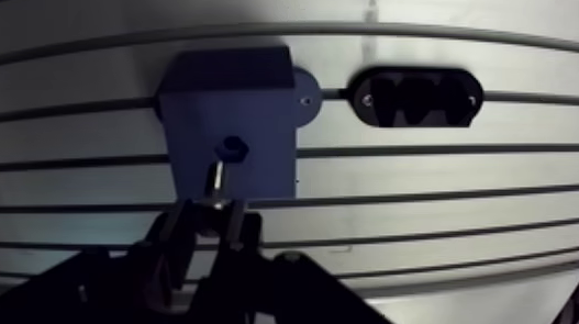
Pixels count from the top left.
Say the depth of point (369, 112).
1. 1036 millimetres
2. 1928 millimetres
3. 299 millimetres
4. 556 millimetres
3
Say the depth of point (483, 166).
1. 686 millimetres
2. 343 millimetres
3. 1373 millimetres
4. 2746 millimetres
2
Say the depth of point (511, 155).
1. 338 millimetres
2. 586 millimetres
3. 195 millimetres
1
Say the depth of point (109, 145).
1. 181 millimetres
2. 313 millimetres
2
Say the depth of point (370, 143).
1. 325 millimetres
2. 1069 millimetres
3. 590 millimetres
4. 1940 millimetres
1
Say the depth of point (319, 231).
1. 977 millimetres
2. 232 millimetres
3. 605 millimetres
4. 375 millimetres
4
